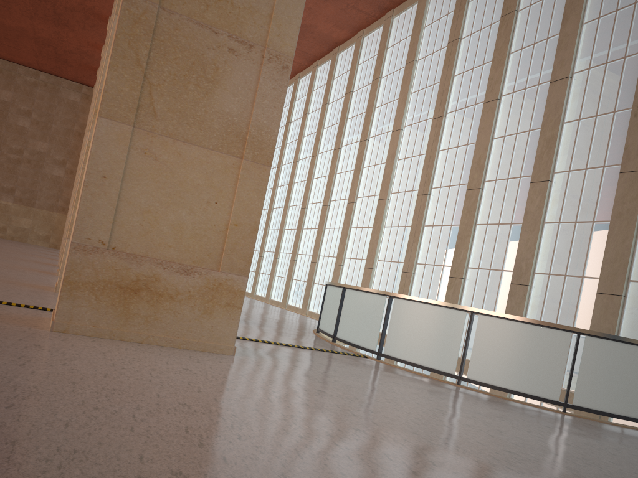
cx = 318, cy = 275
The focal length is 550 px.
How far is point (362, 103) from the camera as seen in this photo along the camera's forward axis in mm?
31714

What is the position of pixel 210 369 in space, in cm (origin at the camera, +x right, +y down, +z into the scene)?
(-163, 142, 827)

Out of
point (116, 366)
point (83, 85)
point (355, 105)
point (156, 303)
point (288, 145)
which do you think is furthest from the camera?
point (83, 85)

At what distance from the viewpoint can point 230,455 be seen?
4.63m

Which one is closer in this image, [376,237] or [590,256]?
[590,256]

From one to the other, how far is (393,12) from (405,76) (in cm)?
512

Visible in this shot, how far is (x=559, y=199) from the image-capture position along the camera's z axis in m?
17.7

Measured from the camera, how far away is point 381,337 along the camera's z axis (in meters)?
14.0

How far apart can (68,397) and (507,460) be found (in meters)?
4.82

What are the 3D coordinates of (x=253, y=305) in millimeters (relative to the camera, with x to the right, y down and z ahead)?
(-3212, 1506, 26939)

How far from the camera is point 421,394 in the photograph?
32.8 feet

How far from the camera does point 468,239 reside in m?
21.0

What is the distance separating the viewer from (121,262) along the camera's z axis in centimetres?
915

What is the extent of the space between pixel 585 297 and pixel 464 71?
12065 millimetres

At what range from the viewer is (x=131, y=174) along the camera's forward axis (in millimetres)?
9149

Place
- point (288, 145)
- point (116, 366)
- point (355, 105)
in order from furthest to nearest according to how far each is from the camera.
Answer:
1. point (288, 145)
2. point (355, 105)
3. point (116, 366)

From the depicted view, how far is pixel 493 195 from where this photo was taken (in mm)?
20419

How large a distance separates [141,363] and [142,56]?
16.6ft

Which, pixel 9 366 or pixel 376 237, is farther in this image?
pixel 376 237

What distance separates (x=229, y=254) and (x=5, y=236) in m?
54.5

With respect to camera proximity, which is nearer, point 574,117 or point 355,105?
point 574,117

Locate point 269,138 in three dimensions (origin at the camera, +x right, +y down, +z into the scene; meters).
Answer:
(-0.91, -2.50, 10.08)

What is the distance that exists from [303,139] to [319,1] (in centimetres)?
993
